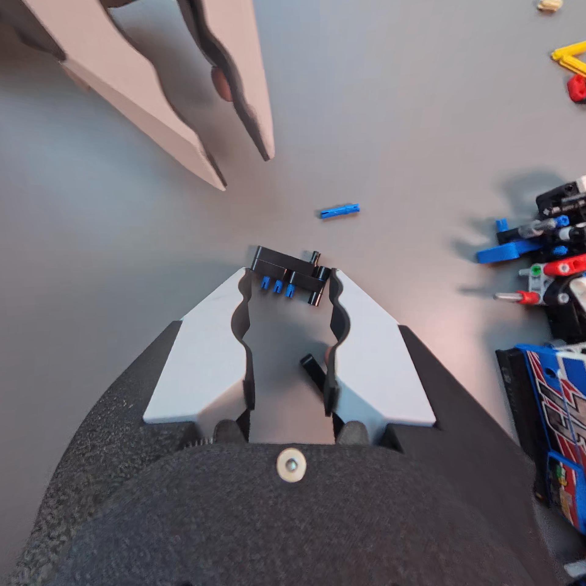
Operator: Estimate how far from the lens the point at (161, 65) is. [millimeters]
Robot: The point at (161, 65) sits about 155 mm away.
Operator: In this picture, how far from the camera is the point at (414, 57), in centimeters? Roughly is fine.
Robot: Roughly 16 cm.
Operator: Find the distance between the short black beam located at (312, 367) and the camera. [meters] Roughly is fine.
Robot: It's 0.15 m away.
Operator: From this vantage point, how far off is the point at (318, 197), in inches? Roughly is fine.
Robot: I'd estimate 6 in.
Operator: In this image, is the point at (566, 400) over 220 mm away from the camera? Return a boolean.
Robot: False
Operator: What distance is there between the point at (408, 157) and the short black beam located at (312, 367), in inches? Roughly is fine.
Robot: roughly 6 in
